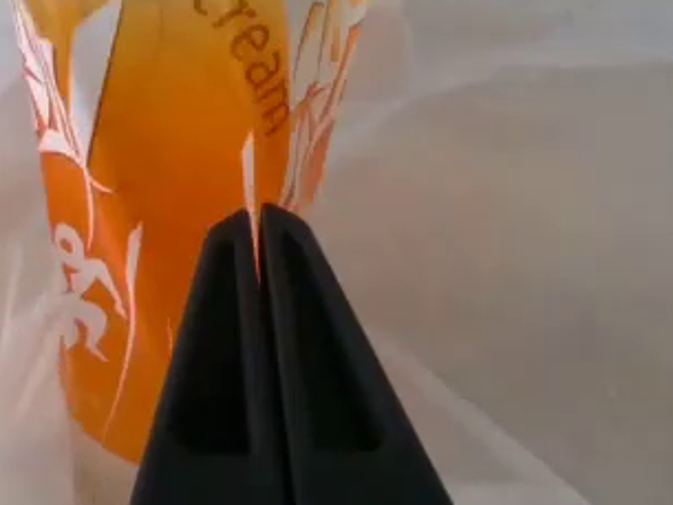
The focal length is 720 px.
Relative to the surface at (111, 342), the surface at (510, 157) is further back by 0.077 m.
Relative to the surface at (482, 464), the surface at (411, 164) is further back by 0.032 m.
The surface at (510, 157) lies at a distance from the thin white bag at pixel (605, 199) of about 0.028 m.
